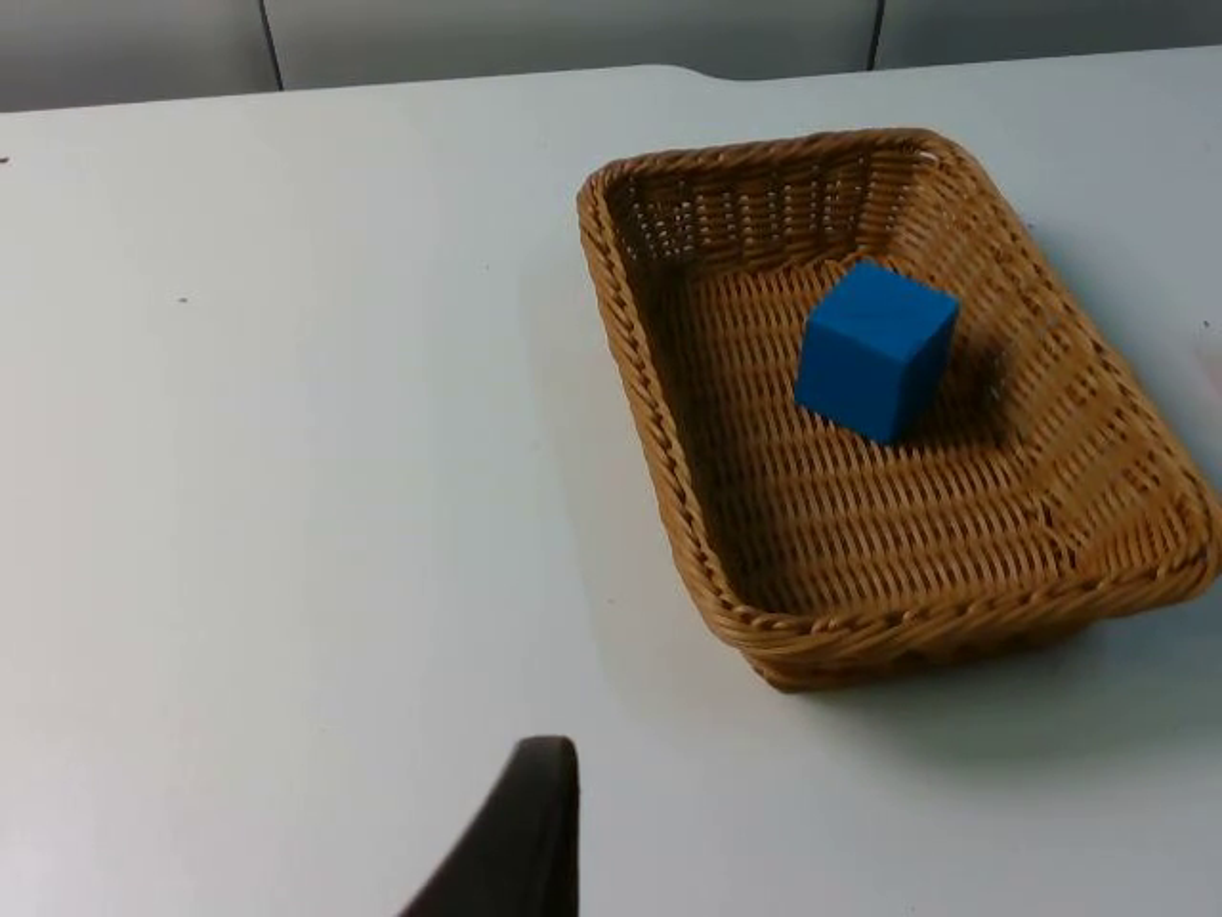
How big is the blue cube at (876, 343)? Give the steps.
Real span ≈ 7.0 cm
Edges: (843, 425), (904, 276)
Span in pixels = √((904 - 843)² + (425 - 276)²) = 161 px
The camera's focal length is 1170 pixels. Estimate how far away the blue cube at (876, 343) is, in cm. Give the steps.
Depth = focal length · real span / span in pixels = 1170 · 7.0 / 161 = 50.9 cm
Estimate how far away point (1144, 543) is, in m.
0.447
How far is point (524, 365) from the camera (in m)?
0.580
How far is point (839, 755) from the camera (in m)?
0.438
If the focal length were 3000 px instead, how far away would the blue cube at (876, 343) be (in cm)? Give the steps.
Depth = focal length · real span / span in pixels = 3000 · 7.0 / 161 = 130.4 cm
